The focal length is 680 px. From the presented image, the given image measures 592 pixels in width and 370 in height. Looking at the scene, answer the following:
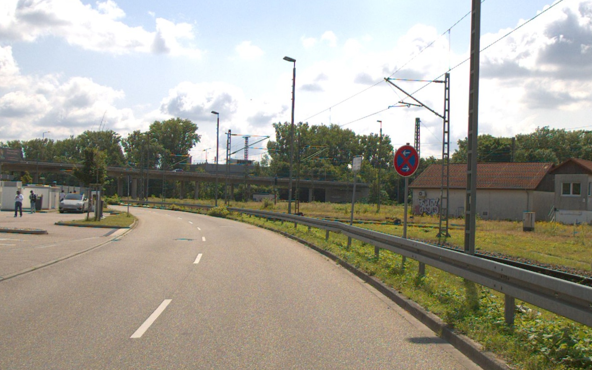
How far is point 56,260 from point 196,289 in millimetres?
7083

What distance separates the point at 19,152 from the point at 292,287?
55.2 m

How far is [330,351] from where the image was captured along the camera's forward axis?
701 cm

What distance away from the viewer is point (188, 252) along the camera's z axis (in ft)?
66.2

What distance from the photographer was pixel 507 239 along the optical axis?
31399 mm

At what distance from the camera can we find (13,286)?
12587 mm

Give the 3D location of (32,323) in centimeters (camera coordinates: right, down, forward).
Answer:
(-337, 170, 867)

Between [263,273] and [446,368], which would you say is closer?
[446,368]

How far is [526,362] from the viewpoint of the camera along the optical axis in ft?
19.2

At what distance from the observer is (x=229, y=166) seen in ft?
203

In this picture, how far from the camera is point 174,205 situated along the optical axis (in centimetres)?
8010

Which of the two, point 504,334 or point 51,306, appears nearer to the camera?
point 504,334

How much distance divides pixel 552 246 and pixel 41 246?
19.0m

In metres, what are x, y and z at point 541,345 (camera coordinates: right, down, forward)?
(2.21, 1.37, 6.02)

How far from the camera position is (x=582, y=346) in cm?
592

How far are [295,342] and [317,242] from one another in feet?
50.0

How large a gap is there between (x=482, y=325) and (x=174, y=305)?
4.88 meters

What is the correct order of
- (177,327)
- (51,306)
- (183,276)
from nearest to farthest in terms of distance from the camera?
1. (177,327)
2. (51,306)
3. (183,276)

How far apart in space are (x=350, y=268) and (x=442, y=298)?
227 inches

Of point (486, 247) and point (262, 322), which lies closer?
point (262, 322)

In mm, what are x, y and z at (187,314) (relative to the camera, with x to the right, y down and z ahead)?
(-1493, 1704, 9338)

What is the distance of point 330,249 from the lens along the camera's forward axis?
19664mm

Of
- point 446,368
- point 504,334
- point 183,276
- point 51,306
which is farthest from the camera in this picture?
point 183,276
